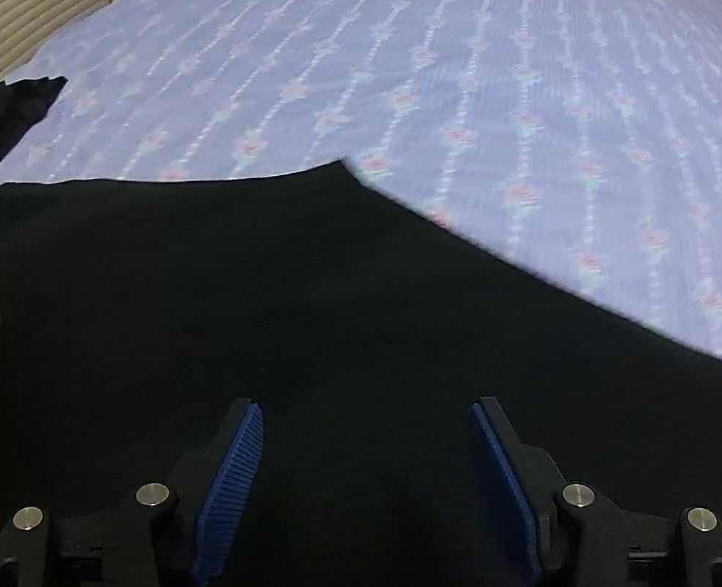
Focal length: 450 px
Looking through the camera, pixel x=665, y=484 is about 158 mm away.
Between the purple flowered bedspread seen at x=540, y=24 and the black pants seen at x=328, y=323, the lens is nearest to the black pants.
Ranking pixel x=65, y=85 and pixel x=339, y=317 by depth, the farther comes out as pixel x=65, y=85.
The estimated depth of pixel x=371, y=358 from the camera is 198 mm.
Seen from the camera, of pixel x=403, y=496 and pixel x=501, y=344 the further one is pixel x=501, y=344.
